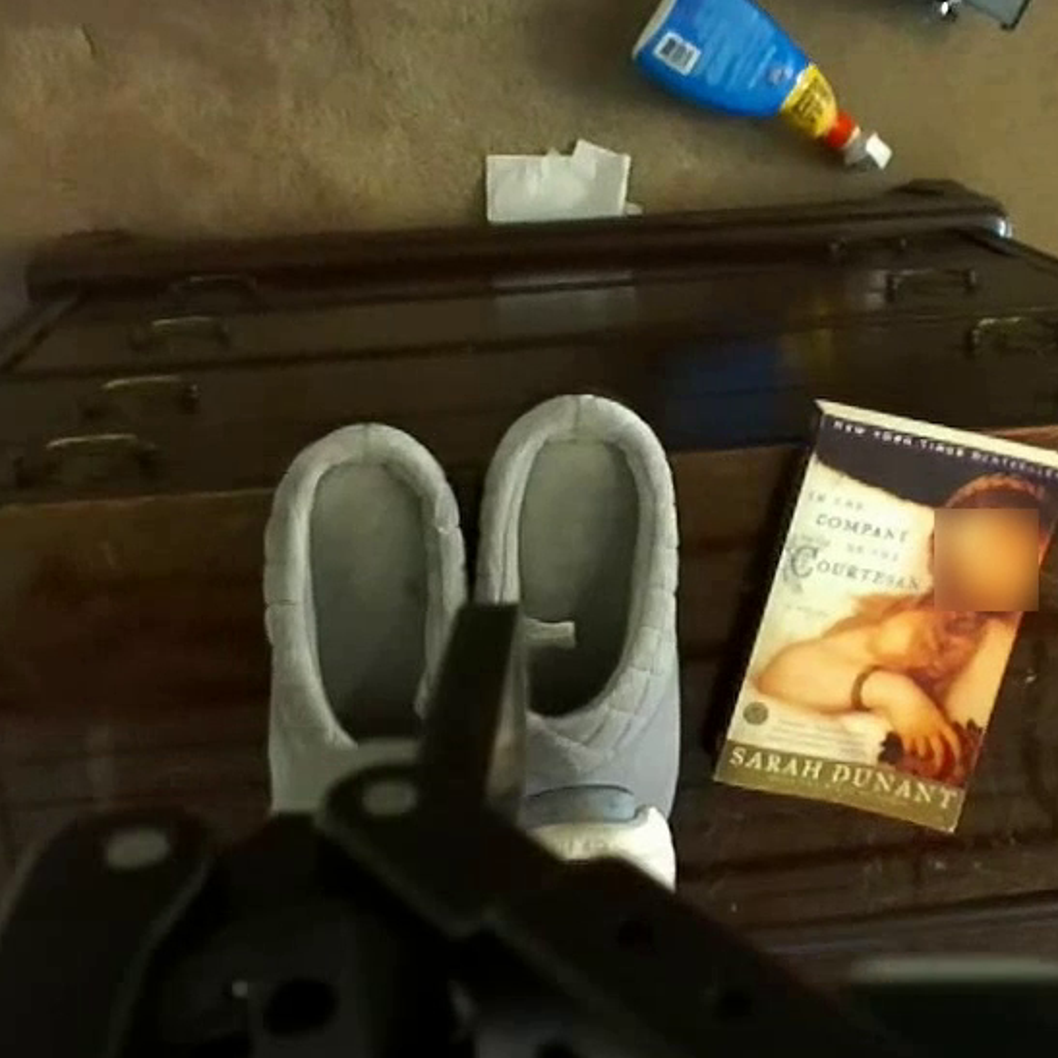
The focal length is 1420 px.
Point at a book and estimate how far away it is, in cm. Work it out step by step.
Location: (931, 503)
Opposite edges: (842, 804), (949, 430)
Apparent size = sqrt((949 - 842)^2 + (804 - 430)^2) = 389 px
Real size ≈ 20.7 cm
Depth = focal length * real size / apparent size = 1420 * 20.7 / 389 = 75.6 cm
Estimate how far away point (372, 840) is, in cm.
10.8
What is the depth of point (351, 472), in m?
0.636
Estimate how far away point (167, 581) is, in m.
0.670
